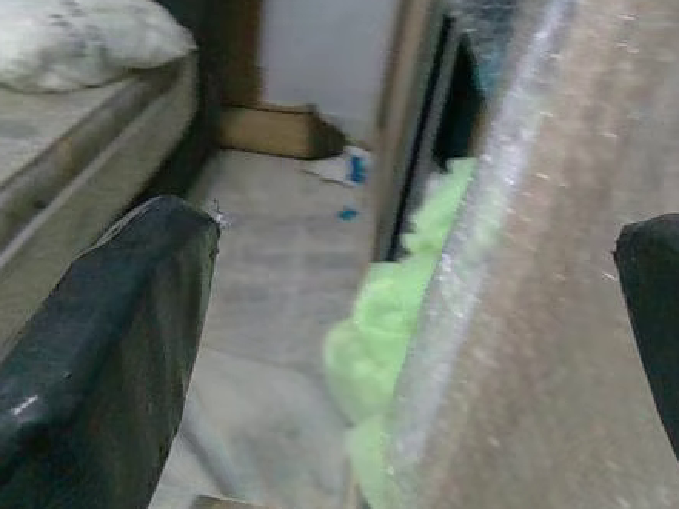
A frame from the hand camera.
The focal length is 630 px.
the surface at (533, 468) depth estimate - 22.9 cm
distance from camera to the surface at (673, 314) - 8.4 cm
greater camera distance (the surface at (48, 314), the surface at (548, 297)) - the surface at (548, 297)
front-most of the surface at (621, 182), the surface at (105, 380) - the surface at (105, 380)
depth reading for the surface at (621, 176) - 17.3 cm
